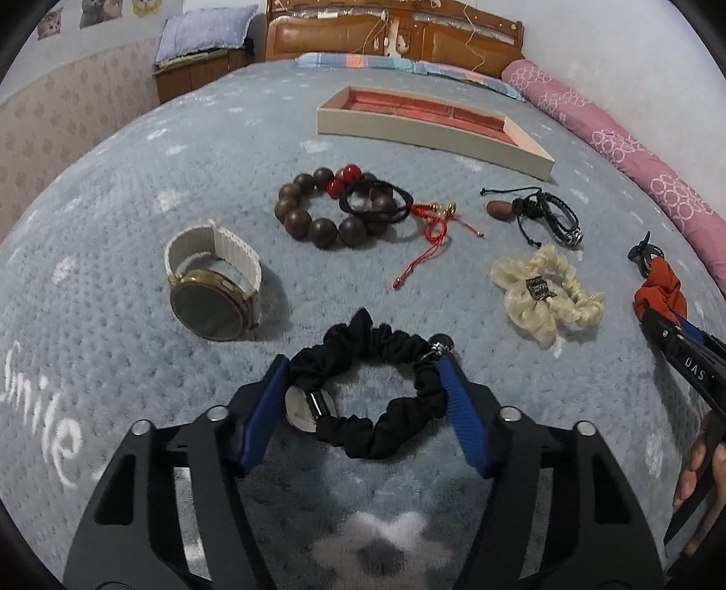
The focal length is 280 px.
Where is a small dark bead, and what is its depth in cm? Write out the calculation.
Location: (323, 232)
Endpoints: (311, 240), (335, 224)
Apparent size = sqrt((335 - 311)^2 + (240 - 224)^2) = 29 px
Actual size: about 1.8 cm
Distance from the camera = focal length * actual size / apparent size = 280 * 1.8 / 29 = 17.4 cm
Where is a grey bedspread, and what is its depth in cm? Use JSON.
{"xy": [149, 174], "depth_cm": 23.9}
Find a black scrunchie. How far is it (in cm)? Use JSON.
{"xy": [313, 365], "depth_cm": 11.6}
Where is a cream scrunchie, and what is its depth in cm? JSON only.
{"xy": [571, 306], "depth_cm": 13.1}
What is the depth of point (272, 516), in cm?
7.6
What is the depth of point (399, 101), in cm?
46.4
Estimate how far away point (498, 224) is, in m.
0.223
